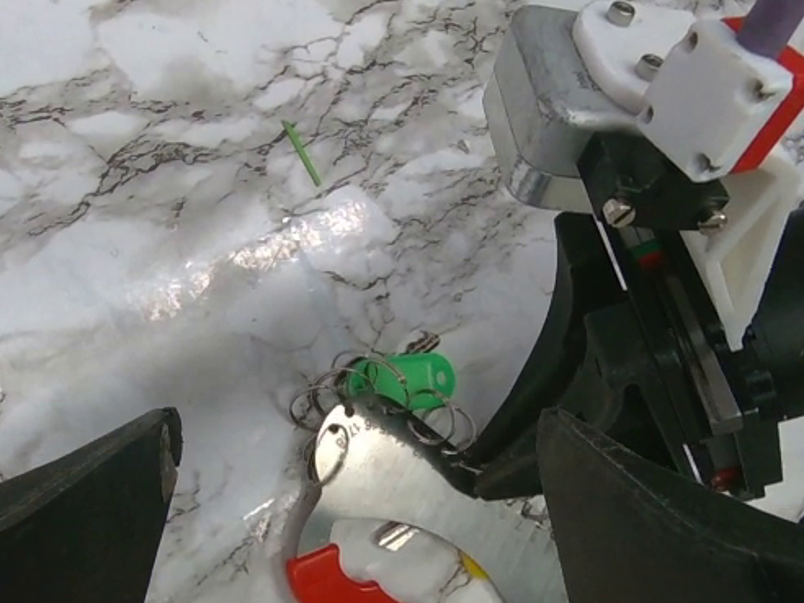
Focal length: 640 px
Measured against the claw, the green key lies right.
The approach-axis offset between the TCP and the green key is 0.077 m.
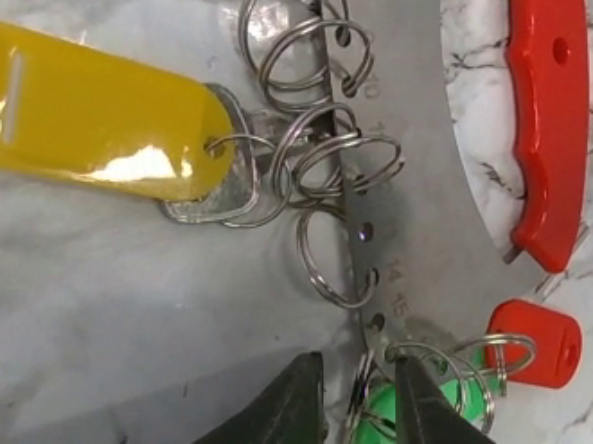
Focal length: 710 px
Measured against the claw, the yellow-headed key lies left.
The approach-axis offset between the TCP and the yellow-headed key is 0.011 m.
